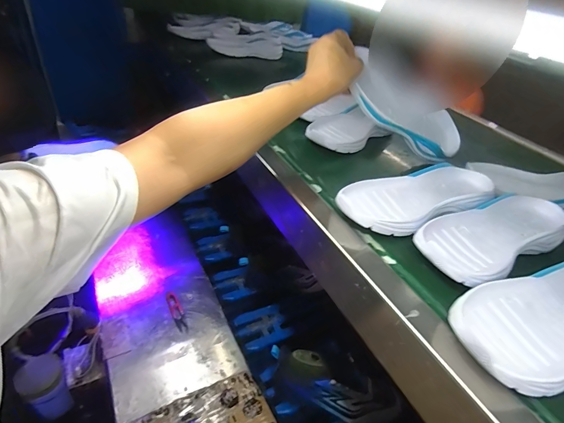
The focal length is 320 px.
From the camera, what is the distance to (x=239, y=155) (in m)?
0.411

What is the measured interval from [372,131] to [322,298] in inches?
16.95

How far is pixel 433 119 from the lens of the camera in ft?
1.906

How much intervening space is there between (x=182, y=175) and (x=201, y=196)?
2.323ft

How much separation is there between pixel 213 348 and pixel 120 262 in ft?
1.057

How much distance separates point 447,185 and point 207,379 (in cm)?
53.9

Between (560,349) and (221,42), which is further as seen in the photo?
(221,42)

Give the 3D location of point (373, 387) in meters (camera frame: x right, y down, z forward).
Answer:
(0.179, 0.344, 0.635)

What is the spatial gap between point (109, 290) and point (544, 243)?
0.789 metres

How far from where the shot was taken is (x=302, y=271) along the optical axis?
2.686 feet

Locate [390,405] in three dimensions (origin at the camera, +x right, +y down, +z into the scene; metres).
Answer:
(0.204, 0.366, 0.611)

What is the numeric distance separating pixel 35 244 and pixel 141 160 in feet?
0.443

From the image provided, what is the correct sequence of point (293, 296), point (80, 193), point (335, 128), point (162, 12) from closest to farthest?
point (80, 193) < point (335, 128) < point (293, 296) < point (162, 12)

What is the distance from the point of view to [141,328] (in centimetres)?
65.9

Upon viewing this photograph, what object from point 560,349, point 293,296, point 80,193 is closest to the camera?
point 80,193

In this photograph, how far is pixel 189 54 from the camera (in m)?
0.986

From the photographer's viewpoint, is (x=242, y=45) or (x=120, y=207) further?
(x=242, y=45)

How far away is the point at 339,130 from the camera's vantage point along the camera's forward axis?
651 mm

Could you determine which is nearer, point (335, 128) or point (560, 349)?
point (560, 349)

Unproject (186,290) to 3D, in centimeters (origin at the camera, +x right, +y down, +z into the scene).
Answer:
(-22.1, 18.2, 74.5)

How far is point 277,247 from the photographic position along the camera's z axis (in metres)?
0.857

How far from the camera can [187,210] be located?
3.361ft

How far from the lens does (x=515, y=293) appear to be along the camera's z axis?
0.346 meters
